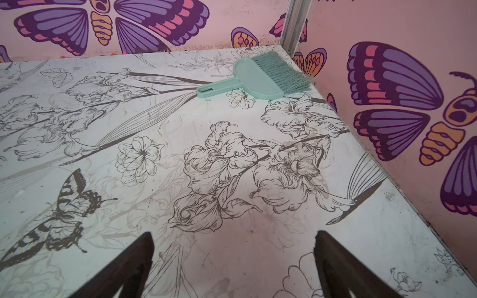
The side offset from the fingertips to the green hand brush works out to 5.3 centimetres to the right.
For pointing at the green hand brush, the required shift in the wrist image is up.
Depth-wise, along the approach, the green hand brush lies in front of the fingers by 27.1 centimetres.
